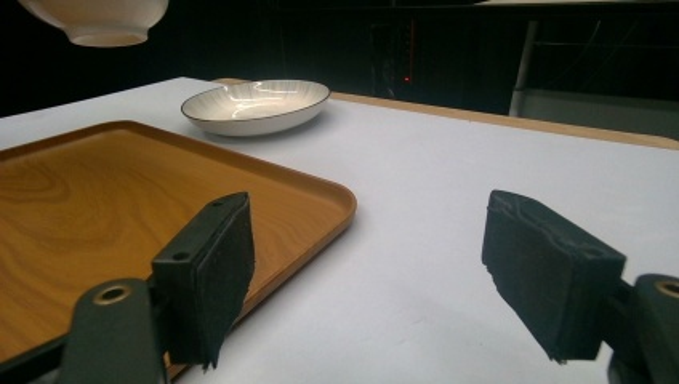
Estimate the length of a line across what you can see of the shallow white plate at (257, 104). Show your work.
True size ≈ 17.0 cm
Edges: (181, 108), (322, 108)
Size in pixels = 322 - 181 = 141 px
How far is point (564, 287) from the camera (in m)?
0.066
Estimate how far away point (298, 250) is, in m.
0.217
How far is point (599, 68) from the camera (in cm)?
145.5
